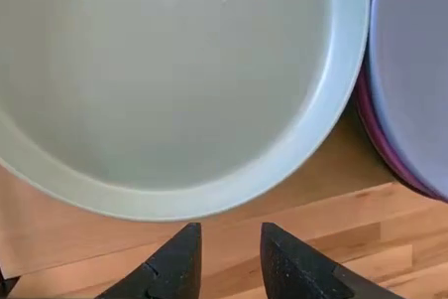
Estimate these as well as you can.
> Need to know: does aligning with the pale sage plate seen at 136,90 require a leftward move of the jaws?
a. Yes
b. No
a.
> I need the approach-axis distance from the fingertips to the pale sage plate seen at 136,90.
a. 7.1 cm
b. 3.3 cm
a.
